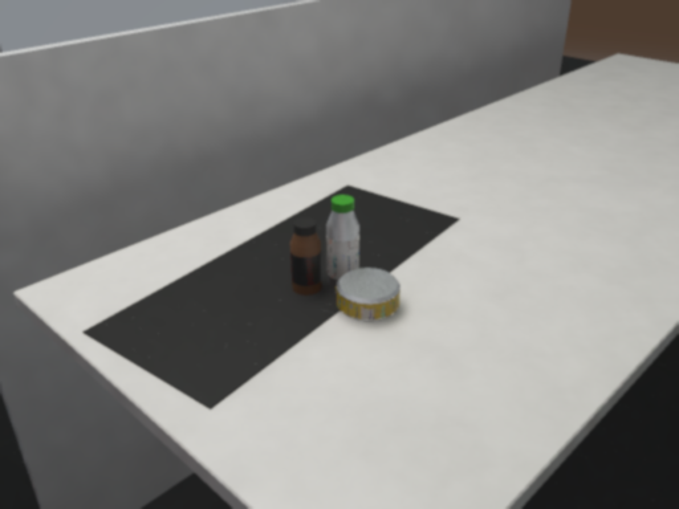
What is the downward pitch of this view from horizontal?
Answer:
30 deg
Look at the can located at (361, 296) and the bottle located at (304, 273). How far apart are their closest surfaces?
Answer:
3 centimeters
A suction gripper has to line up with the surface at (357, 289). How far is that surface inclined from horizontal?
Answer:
1 deg
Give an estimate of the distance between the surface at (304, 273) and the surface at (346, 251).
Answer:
7 centimeters
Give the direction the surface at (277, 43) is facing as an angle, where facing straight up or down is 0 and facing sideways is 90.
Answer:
90 deg
